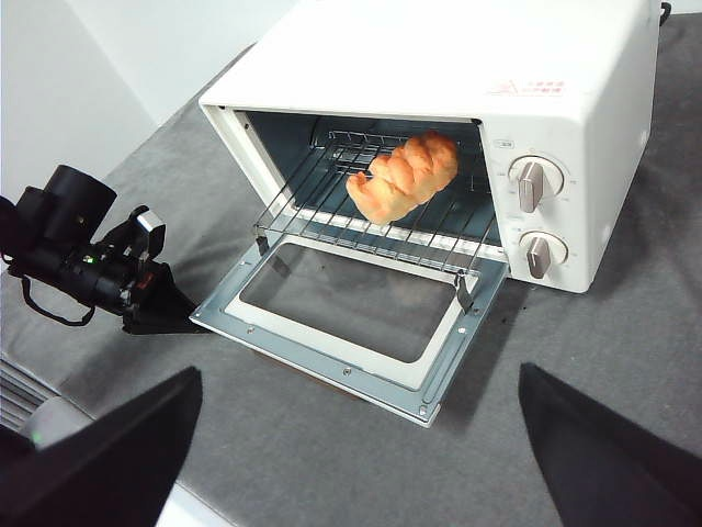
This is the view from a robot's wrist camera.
### Along the approach vector, what's the offset from the TCP to the rack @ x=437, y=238?
34.7 cm

### Is the oven positioned less than 90 cm from the arm's fingertips?
yes

### The rack, relative to the gripper: left side or right side?
right

